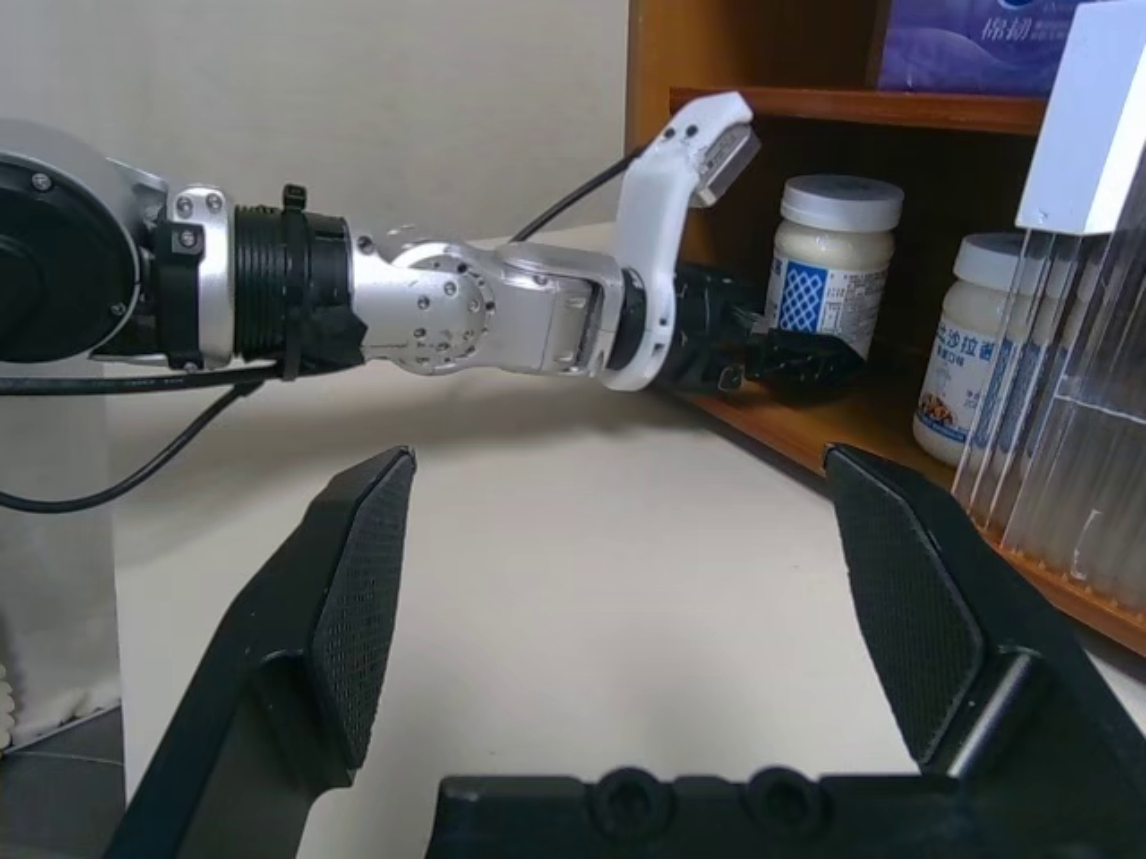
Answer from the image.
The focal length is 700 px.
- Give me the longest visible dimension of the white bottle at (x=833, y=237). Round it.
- 3 in.
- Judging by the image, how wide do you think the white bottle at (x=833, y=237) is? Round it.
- 2 in.
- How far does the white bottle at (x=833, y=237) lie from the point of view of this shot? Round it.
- 12 in.
